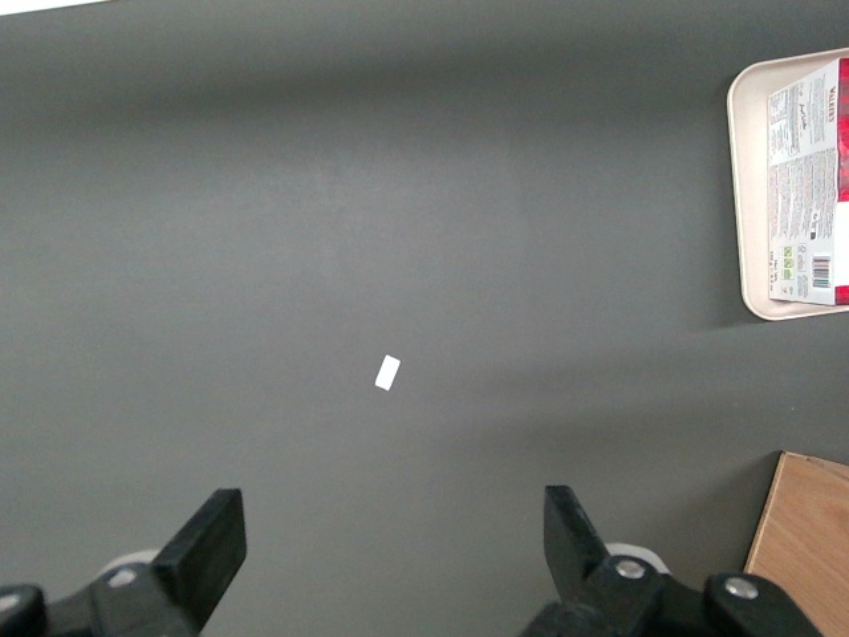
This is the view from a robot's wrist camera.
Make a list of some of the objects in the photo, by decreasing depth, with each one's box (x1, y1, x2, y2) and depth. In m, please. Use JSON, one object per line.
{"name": "white paper piece", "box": [375, 356, 401, 391], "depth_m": 0.578}
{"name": "beige plastic tray", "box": [727, 49, 849, 321], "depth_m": 0.520}
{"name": "white red carton box", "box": [768, 58, 849, 305], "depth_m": 0.465}

